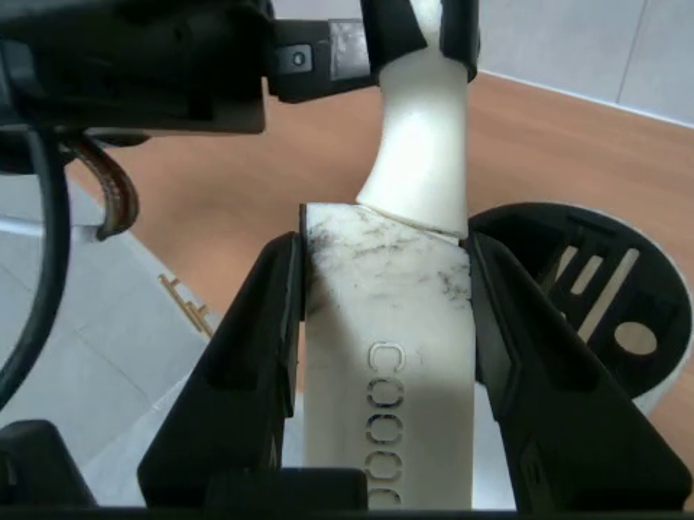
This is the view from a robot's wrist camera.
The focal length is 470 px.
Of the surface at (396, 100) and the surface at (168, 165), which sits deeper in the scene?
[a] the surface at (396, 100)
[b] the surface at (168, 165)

[b] the surface at (168, 165)

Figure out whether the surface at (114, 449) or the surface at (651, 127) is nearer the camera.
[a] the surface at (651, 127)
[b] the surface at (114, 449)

[a] the surface at (651, 127)

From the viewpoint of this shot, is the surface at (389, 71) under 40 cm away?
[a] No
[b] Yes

[b] Yes

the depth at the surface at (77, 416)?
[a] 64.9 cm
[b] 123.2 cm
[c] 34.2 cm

[b] 123.2 cm

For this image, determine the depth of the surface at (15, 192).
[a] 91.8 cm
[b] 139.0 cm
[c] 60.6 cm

[a] 91.8 cm

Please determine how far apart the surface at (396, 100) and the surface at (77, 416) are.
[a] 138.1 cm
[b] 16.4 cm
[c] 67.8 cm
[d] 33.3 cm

[a] 138.1 cm

